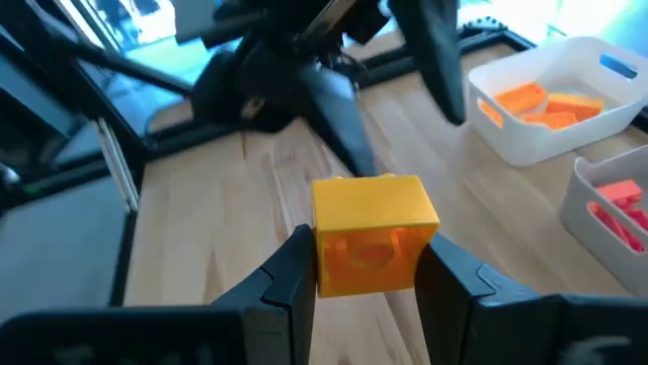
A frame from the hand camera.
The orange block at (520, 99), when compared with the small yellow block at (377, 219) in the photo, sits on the right.
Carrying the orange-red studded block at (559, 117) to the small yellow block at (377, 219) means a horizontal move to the left in the frame.
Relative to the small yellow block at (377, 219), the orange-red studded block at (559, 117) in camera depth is farther.
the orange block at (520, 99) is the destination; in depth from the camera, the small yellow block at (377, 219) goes farther
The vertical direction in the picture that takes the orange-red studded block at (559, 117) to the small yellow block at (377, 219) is down.
